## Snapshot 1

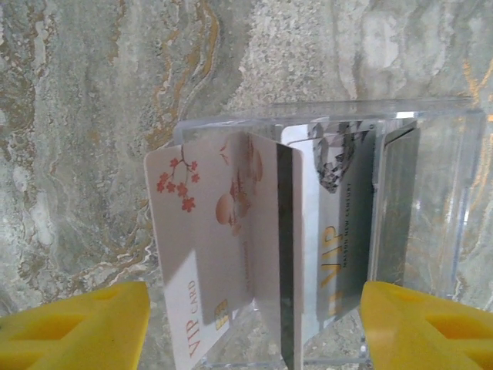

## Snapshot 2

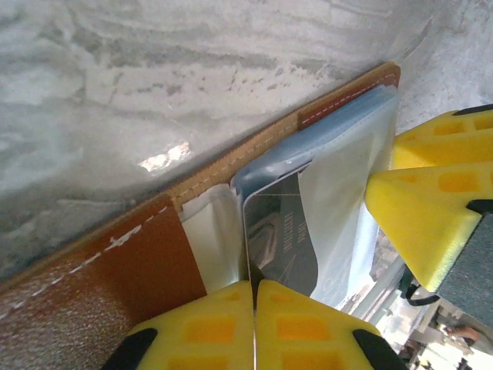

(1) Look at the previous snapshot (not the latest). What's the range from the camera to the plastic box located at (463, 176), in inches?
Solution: It's 5.7 inches away.
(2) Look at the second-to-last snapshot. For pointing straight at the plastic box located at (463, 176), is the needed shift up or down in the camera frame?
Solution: Head up to aim at the plastic box located at (463, 176).
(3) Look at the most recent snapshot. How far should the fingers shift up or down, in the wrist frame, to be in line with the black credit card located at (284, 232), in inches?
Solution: 0.8 inches up in the tool frame.
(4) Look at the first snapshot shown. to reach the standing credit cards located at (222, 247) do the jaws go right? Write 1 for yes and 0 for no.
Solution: 0
